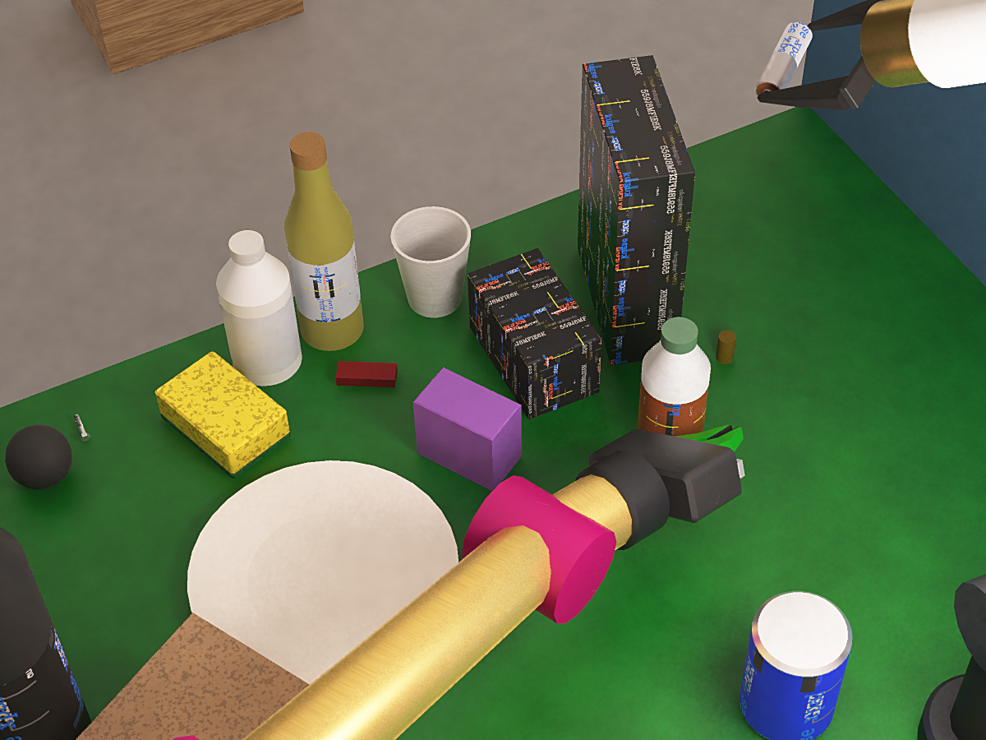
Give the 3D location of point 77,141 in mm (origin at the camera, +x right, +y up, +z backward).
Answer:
(-669, 368, -2762)

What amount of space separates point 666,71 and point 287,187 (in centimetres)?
66.5

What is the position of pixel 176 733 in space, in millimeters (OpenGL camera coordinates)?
(-231, -264, -1250)

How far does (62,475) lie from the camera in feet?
4.874

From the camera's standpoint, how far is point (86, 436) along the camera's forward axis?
153.5cm

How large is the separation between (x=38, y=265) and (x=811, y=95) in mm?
1648

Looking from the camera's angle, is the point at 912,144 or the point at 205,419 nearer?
the point at 205,419

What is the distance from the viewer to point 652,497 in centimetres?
132.2

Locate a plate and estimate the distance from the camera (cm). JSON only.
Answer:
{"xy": [317, 561], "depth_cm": 144.6}

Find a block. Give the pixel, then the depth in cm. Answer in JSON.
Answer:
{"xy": [467, 428], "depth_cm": 144.8}

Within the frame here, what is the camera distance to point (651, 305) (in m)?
1.532

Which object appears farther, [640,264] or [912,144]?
[912,144]

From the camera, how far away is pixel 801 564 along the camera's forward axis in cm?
143.9

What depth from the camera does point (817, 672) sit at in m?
1.249

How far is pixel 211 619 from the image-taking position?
4.591 feet

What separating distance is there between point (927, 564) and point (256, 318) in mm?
612

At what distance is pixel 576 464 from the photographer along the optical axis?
4.963 ft

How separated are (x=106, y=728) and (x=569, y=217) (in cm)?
71.5

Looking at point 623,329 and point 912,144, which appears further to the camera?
point 912,144
